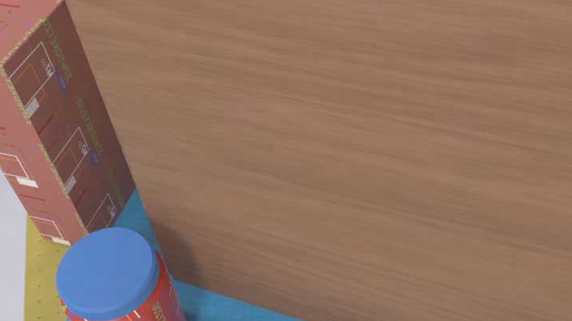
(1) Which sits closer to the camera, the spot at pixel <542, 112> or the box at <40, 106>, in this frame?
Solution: spot at pixel <542, 112>
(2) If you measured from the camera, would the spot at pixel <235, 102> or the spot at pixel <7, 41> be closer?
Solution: spot at pixel <235, 102>
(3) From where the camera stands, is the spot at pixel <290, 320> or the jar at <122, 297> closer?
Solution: jar at <122, 297>
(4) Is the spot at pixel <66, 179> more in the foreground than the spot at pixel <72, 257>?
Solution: No.
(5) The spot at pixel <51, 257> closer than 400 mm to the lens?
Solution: No.
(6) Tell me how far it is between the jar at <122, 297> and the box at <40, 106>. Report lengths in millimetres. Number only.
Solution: 156
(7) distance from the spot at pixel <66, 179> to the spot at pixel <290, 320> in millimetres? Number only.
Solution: 215
